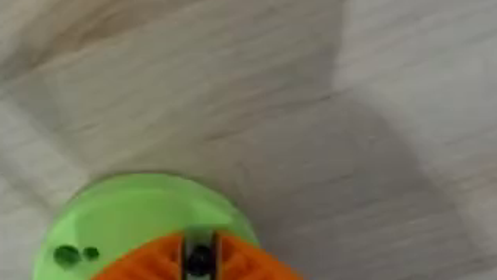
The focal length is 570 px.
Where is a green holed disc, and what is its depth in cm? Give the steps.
Position in the image: (138, 207)
Edge pixels: (40, 250), (223, 198)
Span in the image = sqrt((223 - 40)**2 + (250 - 198)**2) = 190 px
True span ~ 7.0 cm
Depth = focal length * true span / span in the image = 570 * 7.0 / 190 = 21.0 cm
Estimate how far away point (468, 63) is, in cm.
19.6
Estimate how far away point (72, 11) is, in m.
0.189
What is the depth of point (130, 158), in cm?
21.2
